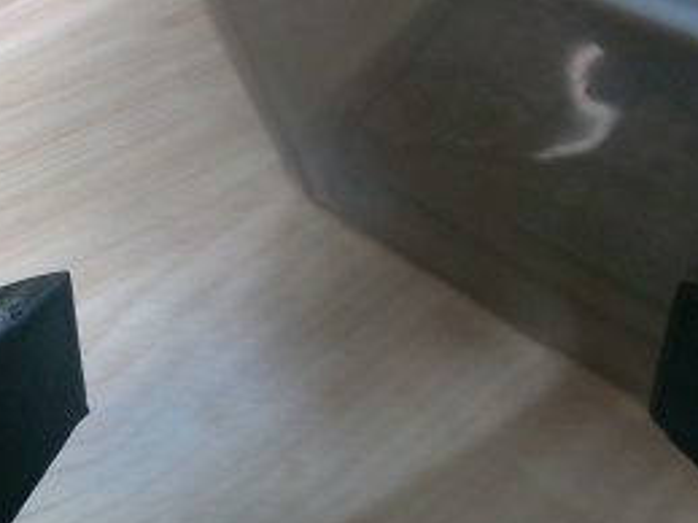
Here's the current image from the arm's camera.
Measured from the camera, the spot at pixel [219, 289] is 0.16 m away.
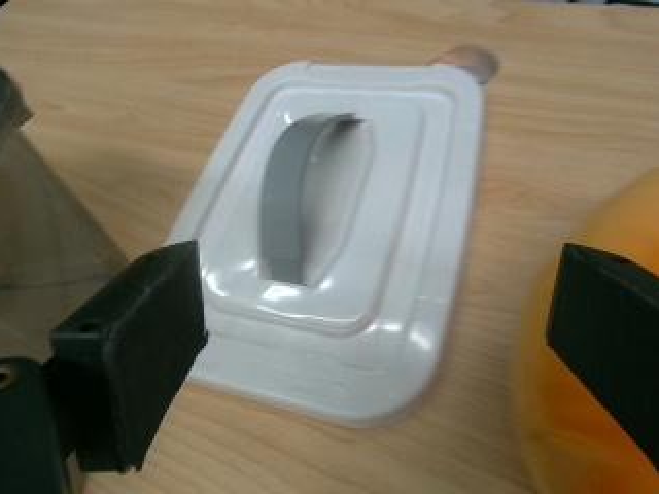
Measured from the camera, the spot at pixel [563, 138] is 0.27 m away.
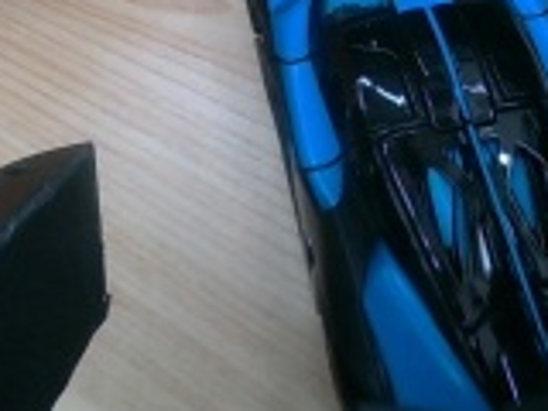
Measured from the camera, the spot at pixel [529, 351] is 0.12 m away.
